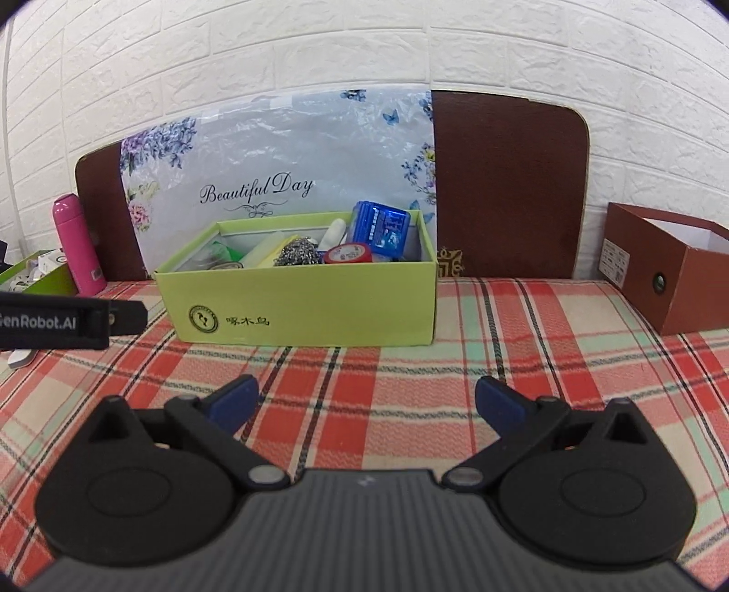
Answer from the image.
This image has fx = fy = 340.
between pixel (435, 460) and pixel (544, 262) which is further from camera Answer: pixel (544, 262)
Which has more distance from the camera: pixel (390, 268) or pixel (440, 544)? Answer: pixel (390, 268)
Distance of pixel (99, 141) from the lens? A rough figure will do. Write numbers in words. Answer: forty-three centimetres
Depth ordering question: pixel (272, 133) in front of pixel (177, 244) relative to the camera? Yes or no? Answer: yes
Estimate the real-world distance between pixel (435, 460) and pixel (177, 244). A rough figure will do. Write numbers in words. Answer: forty-eight centimetres
I need the actual distance from pixel (390, 268) to pixel (440, 544), not the on-screen one. A rough figure will do. Write numbers in words. Answer: twenty-five centimetres
